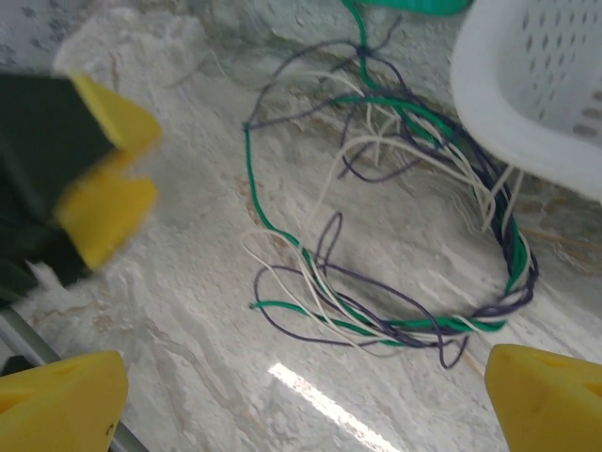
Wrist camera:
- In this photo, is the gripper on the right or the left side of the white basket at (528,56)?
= left
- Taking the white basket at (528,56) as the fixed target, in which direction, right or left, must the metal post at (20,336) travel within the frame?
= right
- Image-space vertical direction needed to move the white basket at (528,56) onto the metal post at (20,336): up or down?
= down
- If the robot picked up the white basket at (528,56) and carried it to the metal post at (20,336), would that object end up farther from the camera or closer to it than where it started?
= farther
